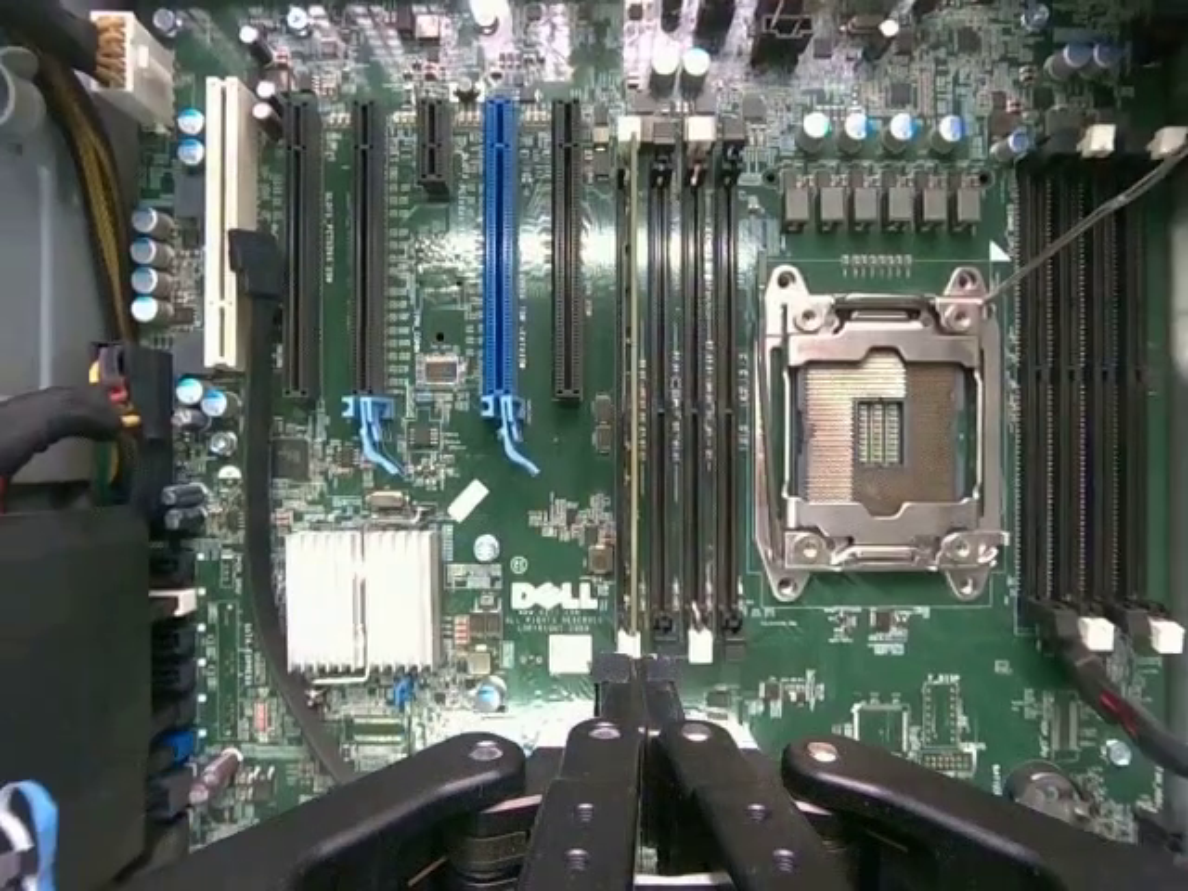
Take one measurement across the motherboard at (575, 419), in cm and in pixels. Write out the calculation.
True size ≈ 30.3 cm
Edges: (175, 421), (1167, 417)
Size in pixels = √((1167 - 175)² + (421 - 417)²) = 992 px
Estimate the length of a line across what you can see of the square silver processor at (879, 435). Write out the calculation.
True size ≈ 8.4 cm
Edges: (878, 295), (881, 571)
Size in pixels = √((881 - 878)² + (571 - 295)²) = 276 px
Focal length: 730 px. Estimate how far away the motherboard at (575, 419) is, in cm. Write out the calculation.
Depth = focal length · true size / size in pixels = 730 · 30.3 / 992 = 22.3 cm
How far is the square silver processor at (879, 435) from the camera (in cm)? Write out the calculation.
Depth = focal length · true size / size in pixels = 730 · 8.4 / 276 = 22.2 cm
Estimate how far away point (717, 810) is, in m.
0.086
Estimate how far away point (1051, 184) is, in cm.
22.3
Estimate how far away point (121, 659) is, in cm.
19.1
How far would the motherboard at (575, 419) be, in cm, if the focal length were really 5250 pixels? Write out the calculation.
Depth = focal length · true size / size in pixels = 5250 · 30.3 / 992 = 160.4 cm
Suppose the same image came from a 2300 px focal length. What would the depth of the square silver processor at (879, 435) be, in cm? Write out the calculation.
Depth = focal length · true size / size in pixels = 2300 · 8.4 / 276 = 70.0 cm
